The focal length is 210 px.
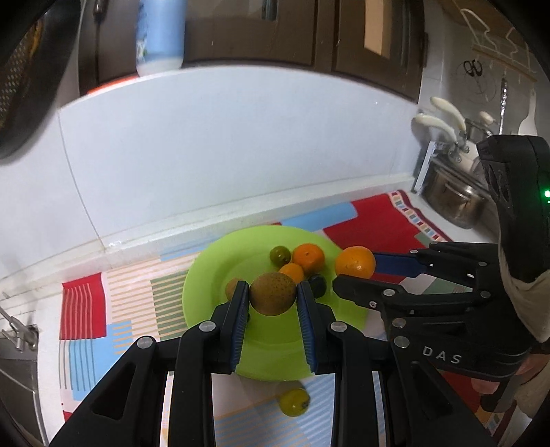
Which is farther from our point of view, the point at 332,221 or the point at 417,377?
the point at 332,221

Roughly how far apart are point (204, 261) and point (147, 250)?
87 millimetres

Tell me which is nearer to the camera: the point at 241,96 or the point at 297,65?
the point at 241,96

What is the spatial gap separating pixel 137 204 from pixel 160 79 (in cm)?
15.5

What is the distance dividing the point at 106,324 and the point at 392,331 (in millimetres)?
296

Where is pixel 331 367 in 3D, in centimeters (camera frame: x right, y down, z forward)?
(2.2, 5.1, 6.6)

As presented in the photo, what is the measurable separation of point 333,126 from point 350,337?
0.311m

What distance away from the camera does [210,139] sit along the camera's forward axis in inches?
8.95

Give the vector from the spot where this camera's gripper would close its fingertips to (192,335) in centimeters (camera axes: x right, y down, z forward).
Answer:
(-3.1, 0.4, -6.0)

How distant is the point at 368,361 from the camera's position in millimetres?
56

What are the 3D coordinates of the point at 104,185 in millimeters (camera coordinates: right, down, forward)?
(-203, -57, 191)

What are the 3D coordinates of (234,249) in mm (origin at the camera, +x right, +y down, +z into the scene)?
(-52, 22, 285)

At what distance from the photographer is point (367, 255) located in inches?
5.62

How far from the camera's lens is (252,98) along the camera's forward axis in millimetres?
216

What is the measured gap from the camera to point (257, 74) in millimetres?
197

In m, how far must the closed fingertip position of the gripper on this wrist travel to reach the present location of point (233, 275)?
0.142

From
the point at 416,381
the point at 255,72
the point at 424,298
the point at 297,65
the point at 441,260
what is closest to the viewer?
the point at 416,381

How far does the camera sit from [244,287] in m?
0.113

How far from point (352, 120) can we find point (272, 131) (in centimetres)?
14.9

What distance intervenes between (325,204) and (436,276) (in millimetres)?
260

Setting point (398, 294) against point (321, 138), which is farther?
point (321, 138)

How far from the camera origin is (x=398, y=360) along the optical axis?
55mm

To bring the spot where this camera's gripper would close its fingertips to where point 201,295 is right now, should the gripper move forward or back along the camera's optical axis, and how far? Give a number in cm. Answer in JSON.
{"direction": "forward", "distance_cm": 9.5}

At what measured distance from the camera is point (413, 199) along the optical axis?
47.2 centimetres

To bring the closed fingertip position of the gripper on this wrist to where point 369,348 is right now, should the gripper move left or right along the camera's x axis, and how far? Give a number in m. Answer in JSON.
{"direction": "right", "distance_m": 0.038}

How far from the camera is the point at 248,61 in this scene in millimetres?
231

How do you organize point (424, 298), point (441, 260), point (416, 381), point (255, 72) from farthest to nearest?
point (255, 72), point (441, 260), point (424, 298), point (416, 381)
